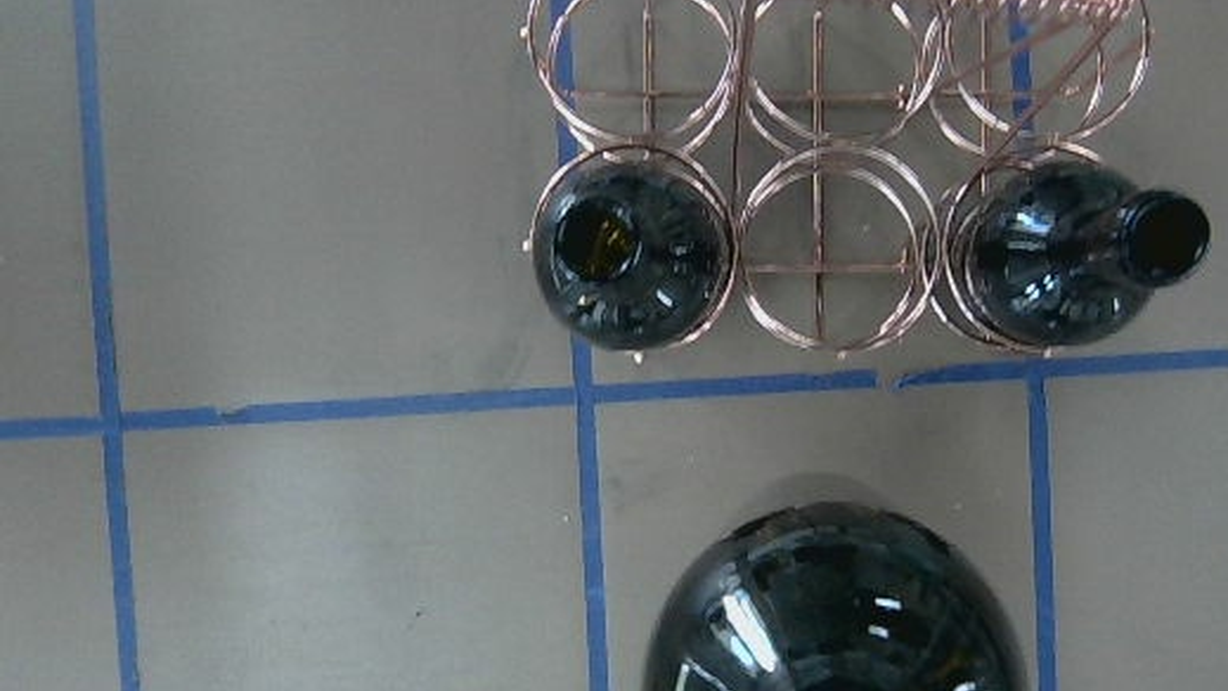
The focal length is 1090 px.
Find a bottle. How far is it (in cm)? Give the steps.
Location: (1065, 256)
Edge pixels: (1015, 176), (1130, 320)
Size in the image = √((1130 - 1015)² + (320 - 176)²) = 184 px
Actual size ≈ 7.1 cm
Depth = focal length × actual size / size in the image = 1090 × 7.1 / 184 = 42.1 cm
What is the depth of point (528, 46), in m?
0.55
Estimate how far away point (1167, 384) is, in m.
0.58
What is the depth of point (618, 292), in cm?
38.4
